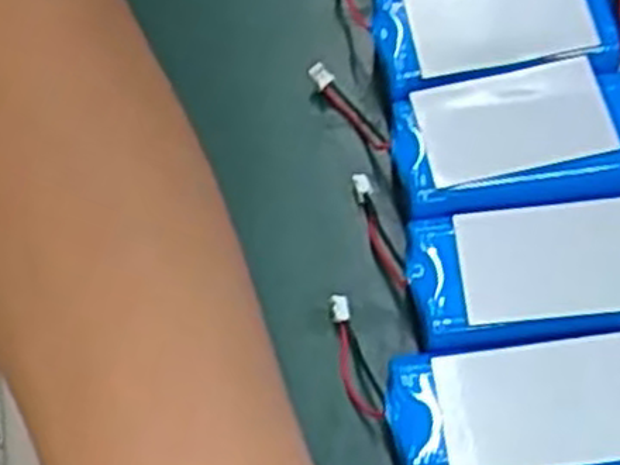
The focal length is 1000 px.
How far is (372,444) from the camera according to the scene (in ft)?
0.876

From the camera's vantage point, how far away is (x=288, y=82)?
309 millimetres

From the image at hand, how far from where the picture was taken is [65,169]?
0.226 meters

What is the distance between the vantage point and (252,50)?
1.059ft

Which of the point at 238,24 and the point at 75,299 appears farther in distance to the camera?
the point at 238,24

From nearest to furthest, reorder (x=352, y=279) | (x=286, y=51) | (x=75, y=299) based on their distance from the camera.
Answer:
(x=75, y=299), (x=352, y=279), (x=286, y=51)

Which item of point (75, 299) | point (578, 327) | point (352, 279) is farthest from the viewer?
point (352, 279)

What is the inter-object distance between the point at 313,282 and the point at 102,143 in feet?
0.260

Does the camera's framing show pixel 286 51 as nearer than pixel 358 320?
No

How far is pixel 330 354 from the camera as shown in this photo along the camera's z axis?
274 mm

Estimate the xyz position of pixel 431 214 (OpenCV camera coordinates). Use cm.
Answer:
(3.3, -0.5, 26.9)

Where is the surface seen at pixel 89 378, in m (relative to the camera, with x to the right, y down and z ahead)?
(-0.043, 0.028, 0.195)

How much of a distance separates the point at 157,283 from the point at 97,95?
5.3 cm

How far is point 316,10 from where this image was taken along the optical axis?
316 mm

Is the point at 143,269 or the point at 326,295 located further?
the point at 326,295

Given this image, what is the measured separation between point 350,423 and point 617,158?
10.0cm

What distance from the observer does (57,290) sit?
0.689ft

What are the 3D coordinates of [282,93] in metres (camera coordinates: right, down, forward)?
(-0.009, -0.044, 0.311)

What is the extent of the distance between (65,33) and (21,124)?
0.98 inches

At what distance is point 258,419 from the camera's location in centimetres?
20.5

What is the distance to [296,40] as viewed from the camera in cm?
31.3

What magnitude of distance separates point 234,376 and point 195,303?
18 millimetres

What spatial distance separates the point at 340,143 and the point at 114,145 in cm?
8.5
